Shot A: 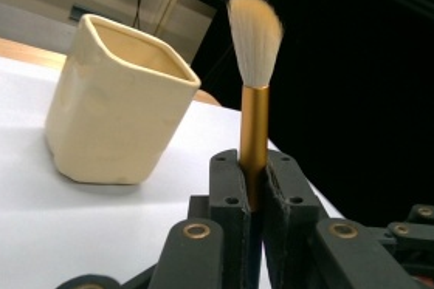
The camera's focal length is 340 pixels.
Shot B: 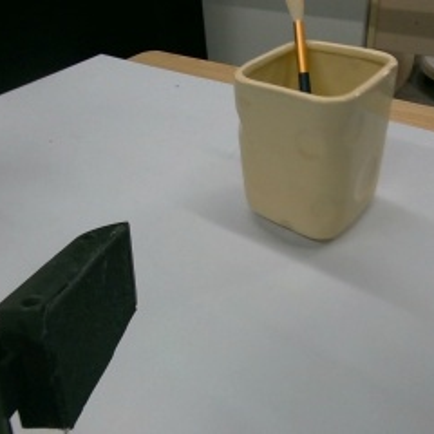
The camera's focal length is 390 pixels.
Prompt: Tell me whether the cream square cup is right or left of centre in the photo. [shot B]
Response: Right.

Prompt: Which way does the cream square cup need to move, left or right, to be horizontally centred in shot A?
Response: Right.

